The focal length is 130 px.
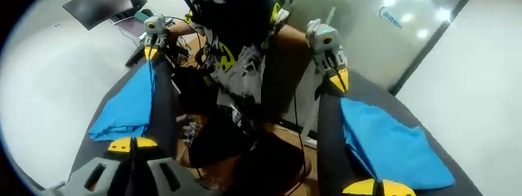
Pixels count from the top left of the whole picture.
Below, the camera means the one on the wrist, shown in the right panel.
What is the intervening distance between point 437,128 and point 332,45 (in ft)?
2.488

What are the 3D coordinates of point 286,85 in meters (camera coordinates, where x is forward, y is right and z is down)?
(0.852, -0.837, -0.139)

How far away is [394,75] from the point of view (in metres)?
1.234

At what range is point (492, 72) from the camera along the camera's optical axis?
26.71 inches

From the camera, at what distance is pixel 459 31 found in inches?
40.64

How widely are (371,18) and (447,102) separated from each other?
833 mm

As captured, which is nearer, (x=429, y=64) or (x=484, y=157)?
(x=484, y=157)

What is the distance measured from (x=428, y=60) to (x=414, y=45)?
0.620 feet

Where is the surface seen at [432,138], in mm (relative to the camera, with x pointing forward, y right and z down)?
(721, 237, 222)

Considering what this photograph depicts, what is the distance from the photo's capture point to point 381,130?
283 millimetres

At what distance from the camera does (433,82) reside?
3.328 ft

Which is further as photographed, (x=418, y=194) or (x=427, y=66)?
(x=427, y=66)

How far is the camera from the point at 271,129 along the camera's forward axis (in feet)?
2.559

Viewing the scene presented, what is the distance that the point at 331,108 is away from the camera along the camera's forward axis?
249mm

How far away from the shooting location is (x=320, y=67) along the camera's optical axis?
293mm

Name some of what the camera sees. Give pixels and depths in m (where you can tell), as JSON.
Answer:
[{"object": "dark table", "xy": [330, 150], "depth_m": 0.151}, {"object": "cloth", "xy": [391, 147]}]

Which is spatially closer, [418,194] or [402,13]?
[418,194]

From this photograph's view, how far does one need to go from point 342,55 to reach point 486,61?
0.892m
